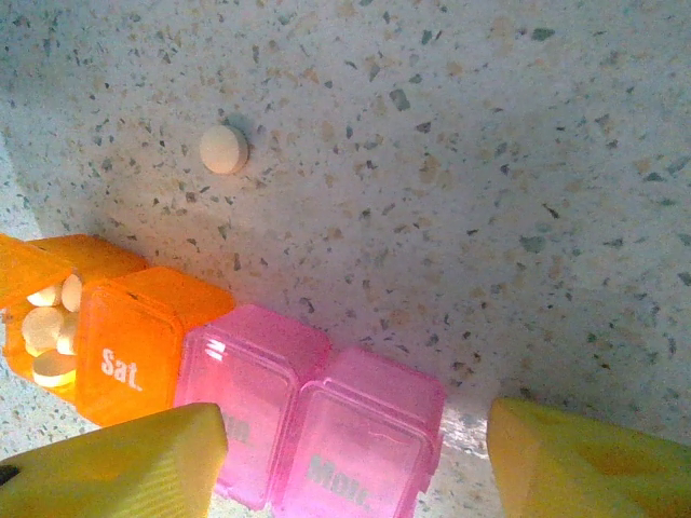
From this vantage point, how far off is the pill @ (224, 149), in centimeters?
roughly 10 centimeters
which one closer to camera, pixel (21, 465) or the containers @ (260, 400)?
pixel (21, 465)
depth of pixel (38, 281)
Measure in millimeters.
roughly 101 millimeters
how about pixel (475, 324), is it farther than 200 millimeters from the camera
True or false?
false
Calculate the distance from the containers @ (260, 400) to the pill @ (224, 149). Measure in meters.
roughly 0.06 meters
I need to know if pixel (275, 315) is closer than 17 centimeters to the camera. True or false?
true
